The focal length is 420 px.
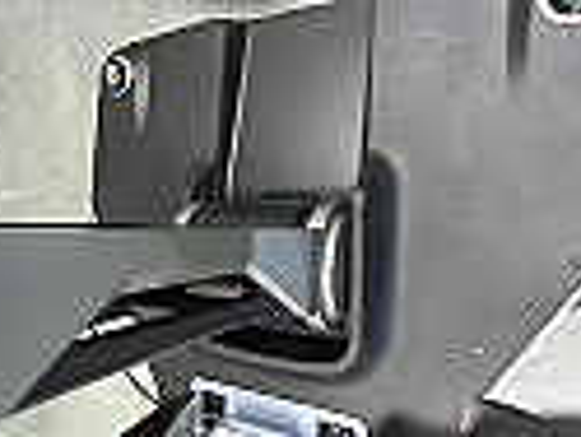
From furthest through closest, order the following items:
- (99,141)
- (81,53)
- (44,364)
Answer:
(81,53)
(99,141)
(44,364)

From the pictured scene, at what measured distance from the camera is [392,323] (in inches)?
15.63

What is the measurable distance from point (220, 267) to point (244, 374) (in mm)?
253

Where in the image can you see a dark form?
[564,420]

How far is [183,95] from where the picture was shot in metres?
0.550

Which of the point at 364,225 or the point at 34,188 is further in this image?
the point at 34,188

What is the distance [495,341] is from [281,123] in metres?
0.333

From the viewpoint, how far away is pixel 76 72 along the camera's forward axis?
1.022 meters

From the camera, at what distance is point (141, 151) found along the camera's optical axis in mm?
579

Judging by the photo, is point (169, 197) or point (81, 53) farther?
point (81, 53)

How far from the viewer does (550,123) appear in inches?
14.45

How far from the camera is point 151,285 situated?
0.218 metres

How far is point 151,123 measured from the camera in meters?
0.573

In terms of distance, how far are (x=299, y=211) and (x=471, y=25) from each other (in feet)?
0.780

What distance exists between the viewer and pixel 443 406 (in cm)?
37.9

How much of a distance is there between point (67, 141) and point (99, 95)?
52.2 cm

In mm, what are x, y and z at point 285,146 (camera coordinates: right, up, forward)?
(-6, 89, 517)

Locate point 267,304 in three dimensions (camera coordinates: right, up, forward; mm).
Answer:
(-18, -67, 326)
